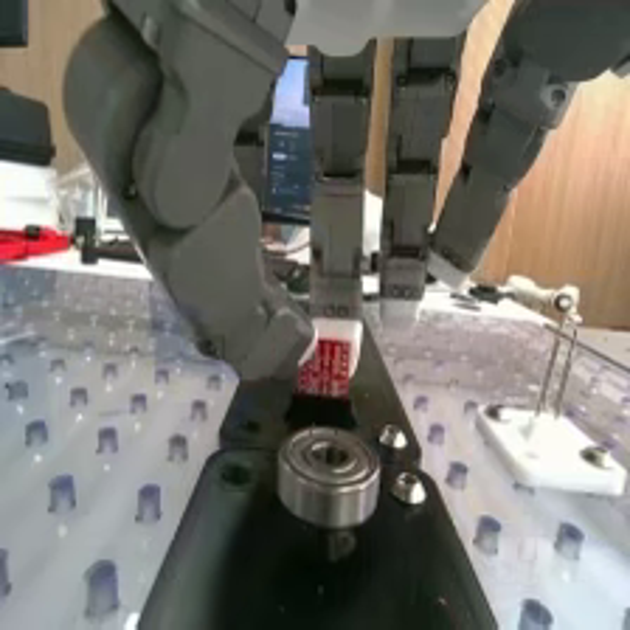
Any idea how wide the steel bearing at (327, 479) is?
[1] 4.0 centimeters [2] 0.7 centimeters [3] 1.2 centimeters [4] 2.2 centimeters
4
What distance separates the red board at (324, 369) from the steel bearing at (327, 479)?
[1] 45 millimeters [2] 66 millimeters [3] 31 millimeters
2
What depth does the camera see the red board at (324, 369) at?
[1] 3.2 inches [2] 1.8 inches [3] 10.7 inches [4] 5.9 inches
4
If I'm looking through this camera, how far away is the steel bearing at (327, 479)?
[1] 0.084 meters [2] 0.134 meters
1
